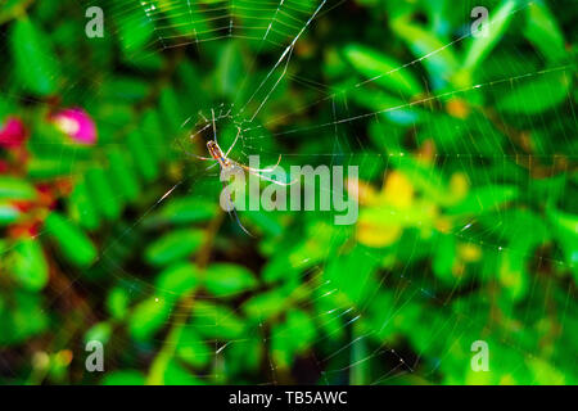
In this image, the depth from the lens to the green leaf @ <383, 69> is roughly 359 millimeters.
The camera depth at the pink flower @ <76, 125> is 354 millimeters.
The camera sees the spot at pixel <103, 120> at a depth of 355 millimeters.
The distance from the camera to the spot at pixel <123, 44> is 353 millimeters.
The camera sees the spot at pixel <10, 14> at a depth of 336 millimeters.
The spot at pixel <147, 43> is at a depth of 359 millimeters.
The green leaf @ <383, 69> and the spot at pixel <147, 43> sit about 102 millimeters from each other.
